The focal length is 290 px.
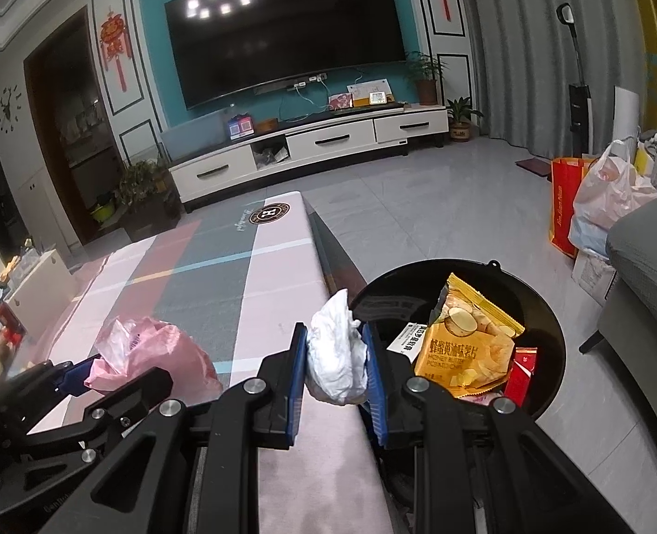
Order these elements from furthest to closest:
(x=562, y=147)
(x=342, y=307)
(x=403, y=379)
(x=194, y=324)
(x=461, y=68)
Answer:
(x=461, y=68)
(x=562, y=147)
(x=194, y=324)
(x=342, y=307)
(x=403, y=379)

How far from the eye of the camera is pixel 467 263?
0.31 m

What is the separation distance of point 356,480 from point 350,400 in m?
0.12

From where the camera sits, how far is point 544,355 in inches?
8.52

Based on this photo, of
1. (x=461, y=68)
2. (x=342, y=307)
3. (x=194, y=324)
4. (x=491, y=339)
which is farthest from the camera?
(x=461, y=68)

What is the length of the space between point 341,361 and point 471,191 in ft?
5.02

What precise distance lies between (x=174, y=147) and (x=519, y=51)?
2651 millimetres

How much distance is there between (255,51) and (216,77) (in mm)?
332

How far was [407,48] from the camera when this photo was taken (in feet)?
5.62

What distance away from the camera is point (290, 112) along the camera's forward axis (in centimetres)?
188.9

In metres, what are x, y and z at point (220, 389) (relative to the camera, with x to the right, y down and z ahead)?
(-0.071, 0.081, 0.167)

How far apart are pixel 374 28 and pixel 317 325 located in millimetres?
2313

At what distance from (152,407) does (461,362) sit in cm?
27.5

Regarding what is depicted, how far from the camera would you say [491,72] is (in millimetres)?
1710

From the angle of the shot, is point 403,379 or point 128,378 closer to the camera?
point 403,379

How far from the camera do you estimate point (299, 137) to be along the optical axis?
5.770 feet

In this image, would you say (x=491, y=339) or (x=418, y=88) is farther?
(x=418, y=88)

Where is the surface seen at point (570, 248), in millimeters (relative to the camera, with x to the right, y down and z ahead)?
(907, -63, 792)

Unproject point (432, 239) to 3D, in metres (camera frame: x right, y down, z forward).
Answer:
(0.415, -0.110, 1.095)

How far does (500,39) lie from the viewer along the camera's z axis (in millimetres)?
1414

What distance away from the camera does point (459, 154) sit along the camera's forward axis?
184.9 centimetres

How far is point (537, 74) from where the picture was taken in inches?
49.70

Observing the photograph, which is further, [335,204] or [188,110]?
[188,110]
